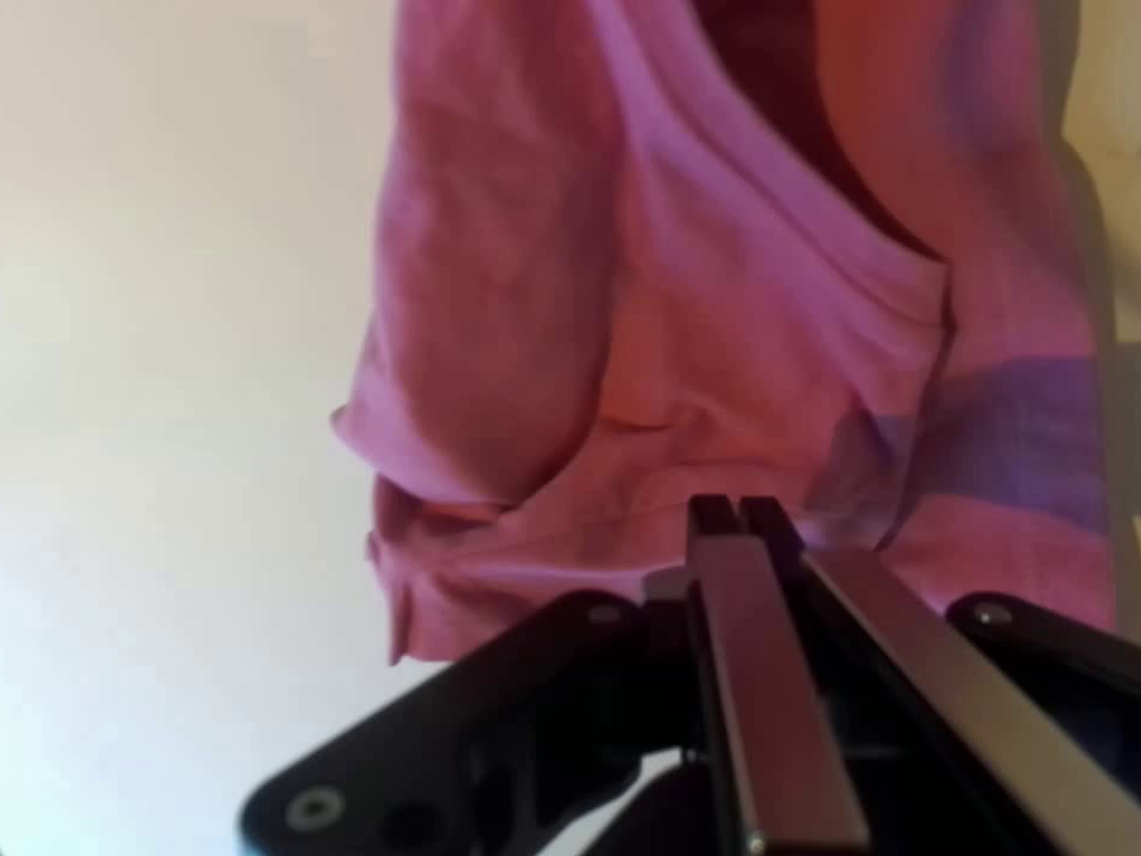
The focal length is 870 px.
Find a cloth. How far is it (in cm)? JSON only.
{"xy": [693, 310], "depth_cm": 21.2}
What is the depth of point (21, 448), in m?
0.375
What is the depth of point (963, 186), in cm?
18.1
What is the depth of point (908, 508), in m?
0.205
